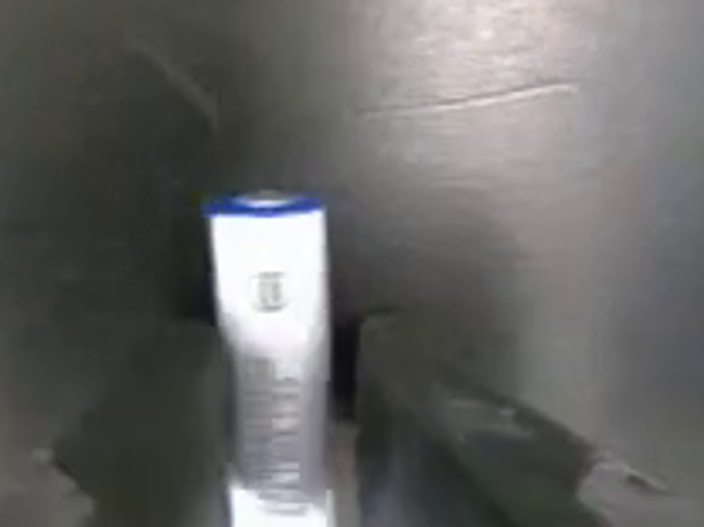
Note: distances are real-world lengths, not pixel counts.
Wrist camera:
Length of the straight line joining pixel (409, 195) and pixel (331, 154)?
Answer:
From pixel (409, 195) to pixel (331, 154) it is 8 mm.
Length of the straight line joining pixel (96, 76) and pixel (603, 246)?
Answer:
From pixel (96, 76) to pixel (603, 246) it is 49 mm.
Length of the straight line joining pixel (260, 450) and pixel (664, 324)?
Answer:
From pixel (260, 450) to pixel (664, 324) it is 40 mm.
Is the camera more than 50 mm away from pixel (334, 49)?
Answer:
yes
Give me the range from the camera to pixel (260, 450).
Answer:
The camera sees pixel (260, 450) at a depth of 97 mm.
